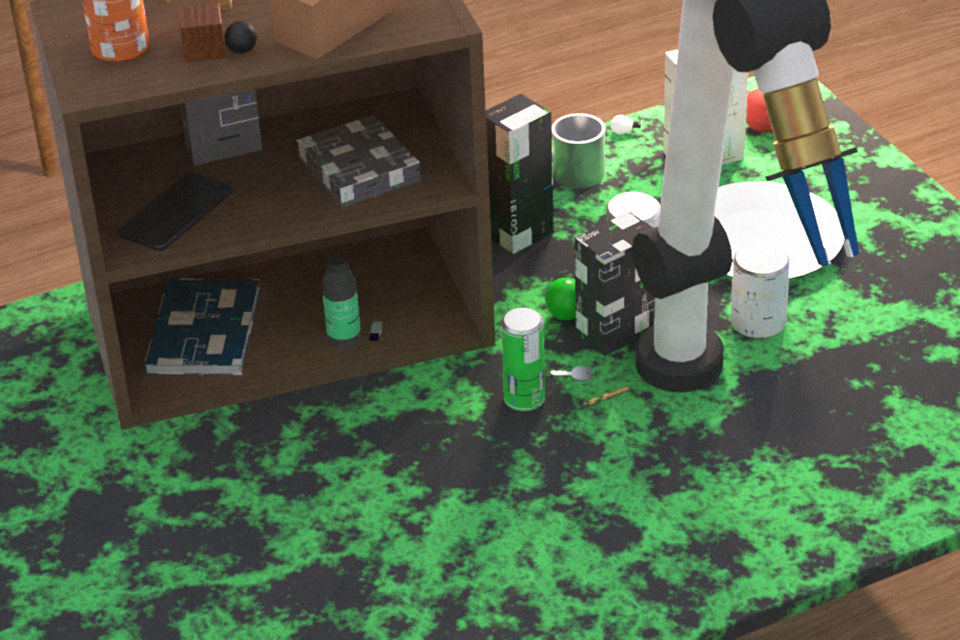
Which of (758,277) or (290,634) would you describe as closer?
(290,634)

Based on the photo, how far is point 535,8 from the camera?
4803 mm

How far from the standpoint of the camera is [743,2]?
228.3 cm

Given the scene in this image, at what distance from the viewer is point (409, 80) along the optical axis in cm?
290.6

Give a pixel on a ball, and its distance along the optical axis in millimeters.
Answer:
[561, 299], 2873 millimeters

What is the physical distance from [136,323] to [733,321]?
0.803m

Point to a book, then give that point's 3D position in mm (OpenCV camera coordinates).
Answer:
(203, 327), at (-369, 10, 2873)

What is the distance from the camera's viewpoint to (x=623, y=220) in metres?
2.810

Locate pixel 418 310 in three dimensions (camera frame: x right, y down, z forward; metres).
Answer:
(-0.083, -0.013, 2.911)

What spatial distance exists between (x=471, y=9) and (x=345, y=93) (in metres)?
1.968

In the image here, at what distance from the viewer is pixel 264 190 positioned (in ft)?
8.987

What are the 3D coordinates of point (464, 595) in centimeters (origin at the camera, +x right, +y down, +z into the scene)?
(-1.8, 32.2, 251.4)

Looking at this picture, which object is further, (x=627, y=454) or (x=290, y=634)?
(x=627, y=454)

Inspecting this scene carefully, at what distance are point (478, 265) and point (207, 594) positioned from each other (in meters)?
0.568

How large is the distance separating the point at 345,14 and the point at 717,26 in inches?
18.41

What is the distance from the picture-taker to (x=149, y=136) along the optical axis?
283.6 centimetres

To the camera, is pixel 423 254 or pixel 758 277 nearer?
pixel 758 277

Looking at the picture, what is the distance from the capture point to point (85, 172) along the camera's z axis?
252.2 centimetres

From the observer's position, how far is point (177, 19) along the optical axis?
2.624 metres
